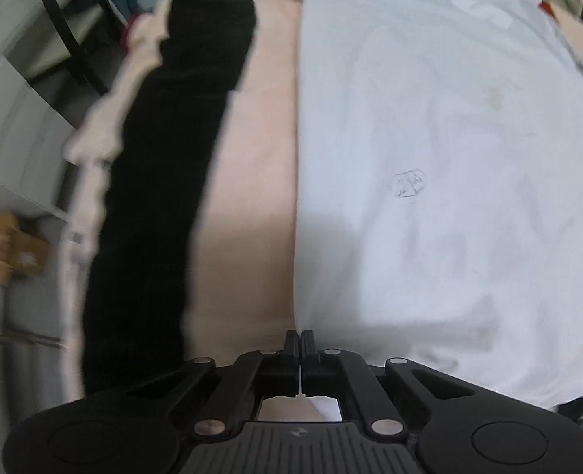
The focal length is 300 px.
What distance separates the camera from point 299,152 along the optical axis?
244 mm

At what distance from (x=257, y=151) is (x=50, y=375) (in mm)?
1375

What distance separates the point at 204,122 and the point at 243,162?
0.06m

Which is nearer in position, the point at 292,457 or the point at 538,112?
the point at 292,457

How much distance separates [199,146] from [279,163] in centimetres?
7.0

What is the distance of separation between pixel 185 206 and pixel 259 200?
0.06 m

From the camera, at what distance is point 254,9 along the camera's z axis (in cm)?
30.3

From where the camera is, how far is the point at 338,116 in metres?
0.25

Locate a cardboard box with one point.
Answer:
(7,254)

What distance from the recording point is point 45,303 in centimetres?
98.6

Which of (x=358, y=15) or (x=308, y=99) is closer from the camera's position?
(x=308, y=99)

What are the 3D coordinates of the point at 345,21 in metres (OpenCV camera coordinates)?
(0.063, -0.268, 0.299)

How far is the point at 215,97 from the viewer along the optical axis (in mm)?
256

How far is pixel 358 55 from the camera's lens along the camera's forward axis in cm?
27.9

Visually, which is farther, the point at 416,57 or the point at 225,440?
the point at 416,57

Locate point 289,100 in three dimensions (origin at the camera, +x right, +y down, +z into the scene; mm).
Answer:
(-2, -129, 264)

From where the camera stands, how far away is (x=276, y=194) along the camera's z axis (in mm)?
234

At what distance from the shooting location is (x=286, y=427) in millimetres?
57
